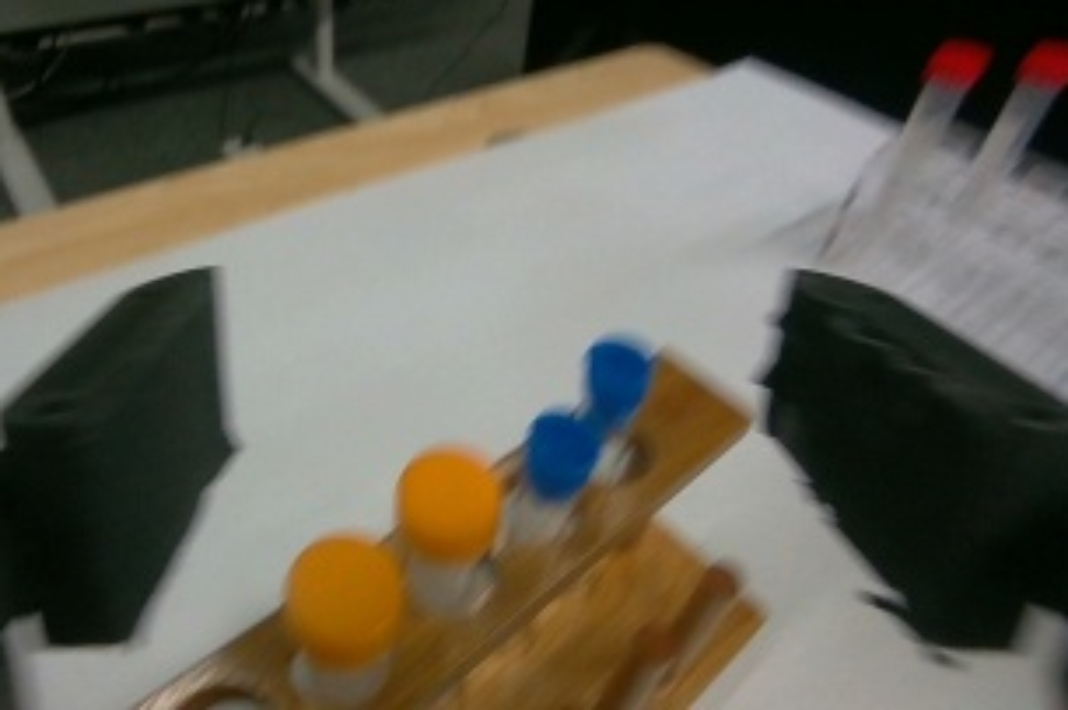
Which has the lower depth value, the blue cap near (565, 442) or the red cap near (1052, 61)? the blue cap
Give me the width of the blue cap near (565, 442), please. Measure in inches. 0.6 inches
